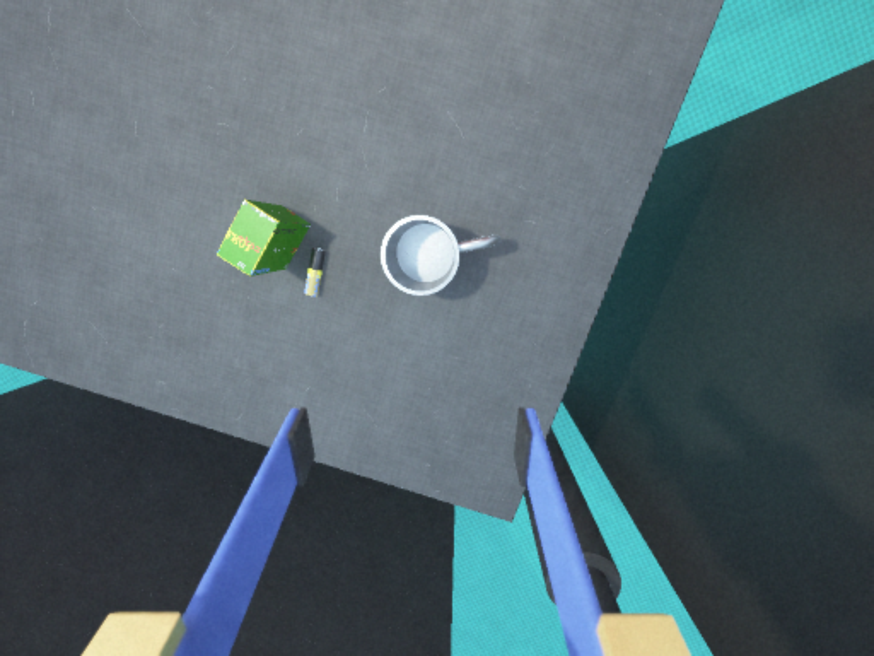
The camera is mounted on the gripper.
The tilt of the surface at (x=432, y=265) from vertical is 90 degrees.
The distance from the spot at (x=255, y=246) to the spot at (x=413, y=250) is 15 cm.
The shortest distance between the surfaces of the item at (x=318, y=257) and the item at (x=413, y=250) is 7 cm.
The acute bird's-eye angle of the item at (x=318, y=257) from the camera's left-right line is 76 degrees.
